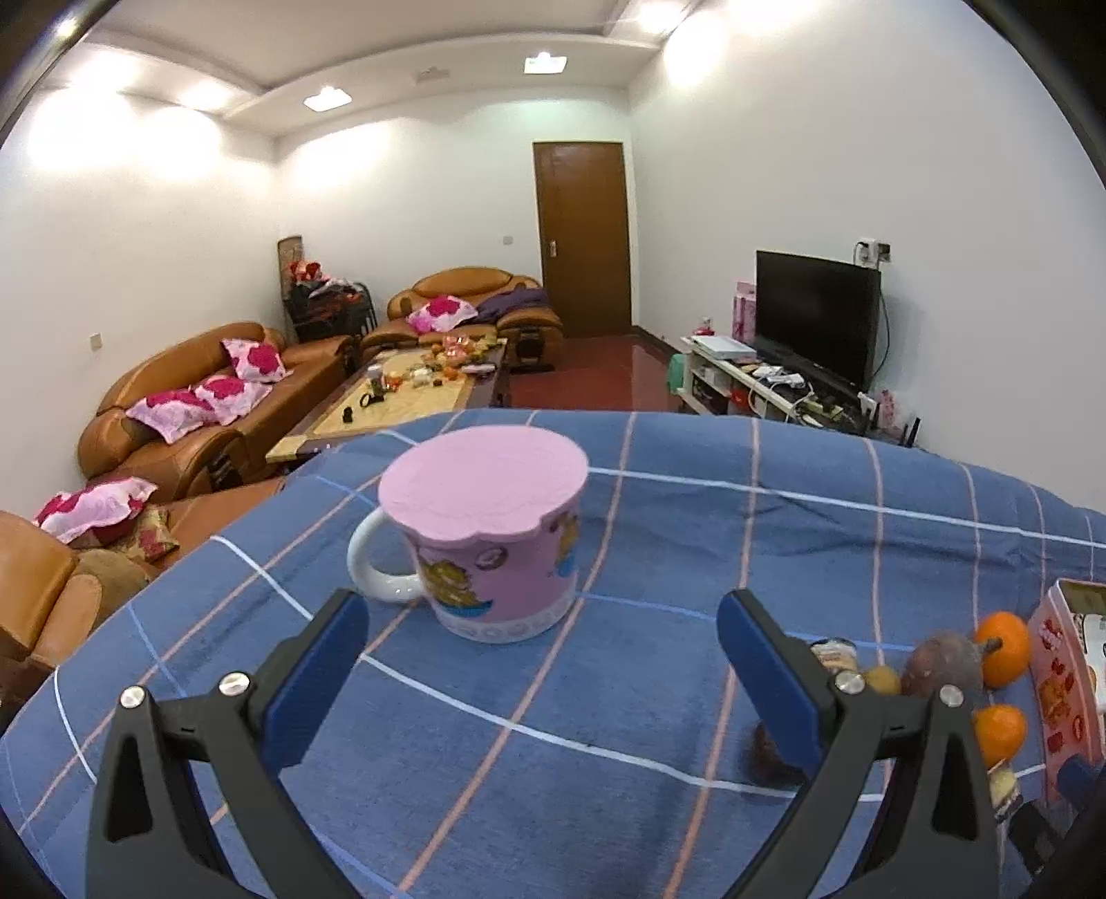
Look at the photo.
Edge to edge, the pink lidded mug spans 0.085 metres.
